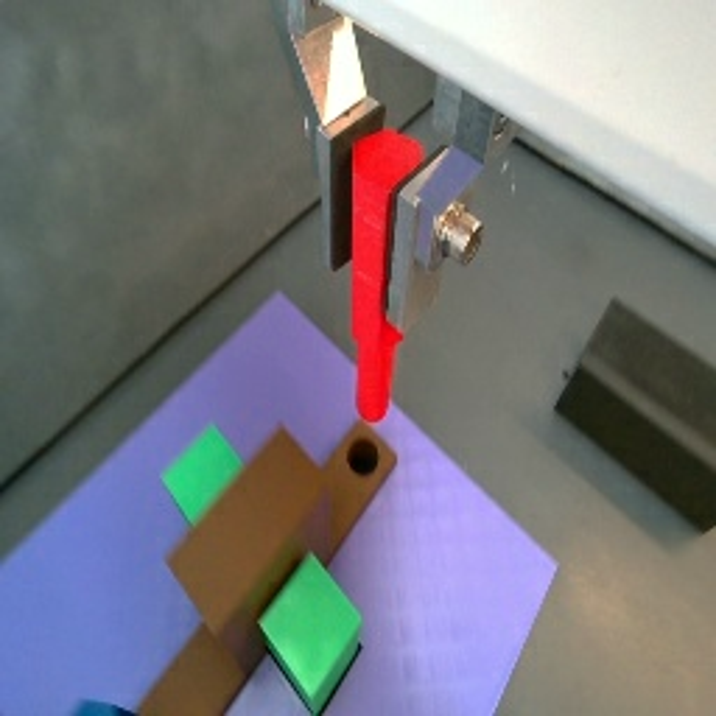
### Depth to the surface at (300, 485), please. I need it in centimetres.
The surface at (300, 485) sits about 17.7 centimetres away.

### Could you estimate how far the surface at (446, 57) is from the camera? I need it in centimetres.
I'd estimate 7.4 centimetres.

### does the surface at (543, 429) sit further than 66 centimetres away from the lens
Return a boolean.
false

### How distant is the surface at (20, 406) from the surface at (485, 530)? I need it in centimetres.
About 32.1 centimetres, straight-line.

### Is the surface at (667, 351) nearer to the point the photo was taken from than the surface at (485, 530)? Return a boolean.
false

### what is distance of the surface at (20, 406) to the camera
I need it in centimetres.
It's 30.8 centimetres away.

